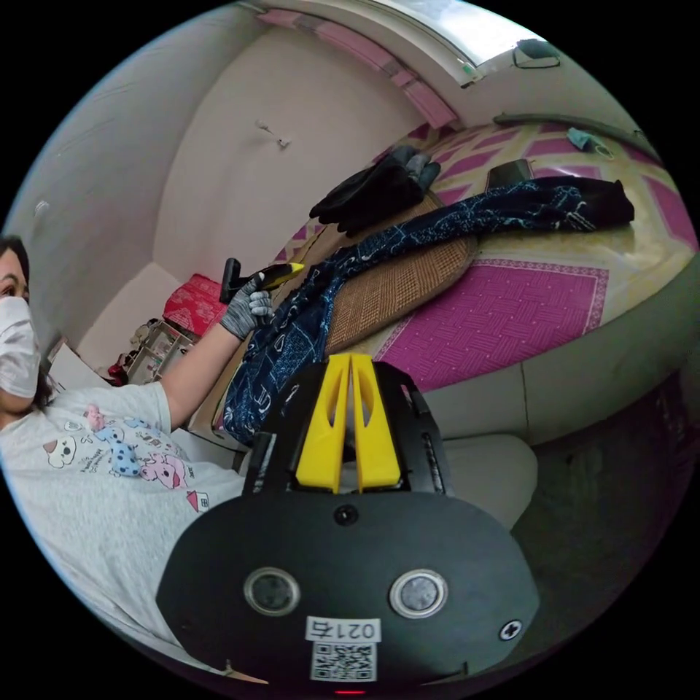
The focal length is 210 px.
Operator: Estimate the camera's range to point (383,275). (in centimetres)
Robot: 41.0
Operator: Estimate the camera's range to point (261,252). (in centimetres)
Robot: 254.7
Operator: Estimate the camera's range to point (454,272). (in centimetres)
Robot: 25.2
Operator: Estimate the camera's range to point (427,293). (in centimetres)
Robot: 26.9
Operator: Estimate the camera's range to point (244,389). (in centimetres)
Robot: 71.5
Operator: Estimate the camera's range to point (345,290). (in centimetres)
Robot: 51.7
